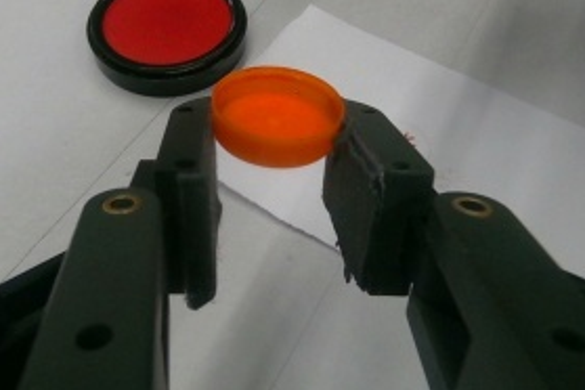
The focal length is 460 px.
the small round orange plastic cap camera range ... 9 centimetres.
